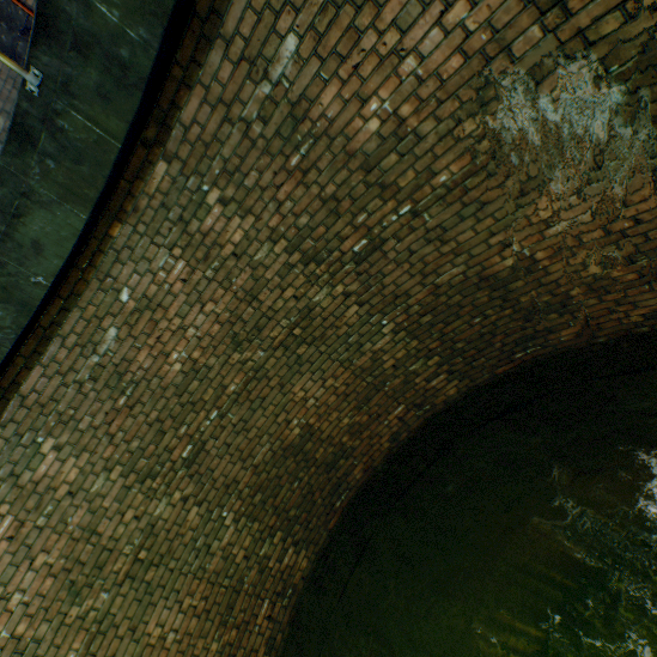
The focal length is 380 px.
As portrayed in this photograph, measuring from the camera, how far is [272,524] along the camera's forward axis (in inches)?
195

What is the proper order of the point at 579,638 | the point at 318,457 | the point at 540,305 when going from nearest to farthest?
the point at 540,305 < the point at 318,457 < the point at 579,638

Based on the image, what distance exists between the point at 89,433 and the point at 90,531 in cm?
106

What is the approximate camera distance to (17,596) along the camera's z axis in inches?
143

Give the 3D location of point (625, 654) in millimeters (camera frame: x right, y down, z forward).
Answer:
(5144, 5655, 6636)

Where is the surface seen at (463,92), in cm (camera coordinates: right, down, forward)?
(84, -147, 244)

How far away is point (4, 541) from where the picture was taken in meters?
3.65

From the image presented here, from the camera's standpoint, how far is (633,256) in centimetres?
297

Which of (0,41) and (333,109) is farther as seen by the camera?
(0,41)

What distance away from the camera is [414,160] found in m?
2.90

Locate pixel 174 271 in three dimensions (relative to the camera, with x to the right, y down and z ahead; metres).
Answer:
(-1.53, -0.56, 3.77)

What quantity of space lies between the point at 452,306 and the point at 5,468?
15.6 feet

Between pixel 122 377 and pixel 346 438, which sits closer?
pixel 122 377

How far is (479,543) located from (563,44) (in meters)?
6.64

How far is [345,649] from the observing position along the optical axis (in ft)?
17.3

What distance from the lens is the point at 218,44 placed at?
261 cm

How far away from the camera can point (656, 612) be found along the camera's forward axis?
21.6 ft

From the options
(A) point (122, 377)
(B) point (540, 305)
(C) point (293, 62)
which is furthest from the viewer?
(A) point (122, 377)

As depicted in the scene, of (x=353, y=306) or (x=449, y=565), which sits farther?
(x=449, y=565)

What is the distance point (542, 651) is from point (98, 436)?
28.5 ft

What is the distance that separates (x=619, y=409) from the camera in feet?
15.1

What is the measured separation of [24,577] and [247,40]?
5.14 metres

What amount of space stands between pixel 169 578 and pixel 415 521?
3464 millimetres
